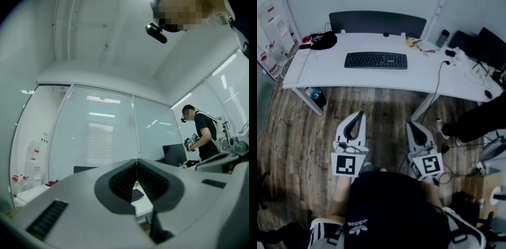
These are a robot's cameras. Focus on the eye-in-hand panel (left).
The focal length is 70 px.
Which one is more distant from the lens: the spot at pixel x=191, y=125 or the spot at pixel x=183, y=152? Tell me briefly. Answer: The spot at pixel x=191, y=125 is the more distant one.
Which one is more distant from the lens: the spot at pixel x=183, y=156 or the spot at pixel x=156, y=101? Tell me briefly. Answer: The spot at pixel x=156, y=101 is the more distant one.
Which one is more distant from the lens: the spot at pixel x=174, y=173 or the spot at pixel x=177, y=115? Tell me briefly. Answer: The spot at pixel x=177, y=115 is the more distant one.
Tell me how far into the scene the spot at pixel x=178, y=128 sits, measured from the camera. Answer in m. Tell me briefly. Answer: Roughly 1.52 m.
Q: distance between the spot at pixel x=174, y=173 and the spot at pixel x=191, y=125, in m? Tell me briefly. Answer: Best guess: 1.84 m.
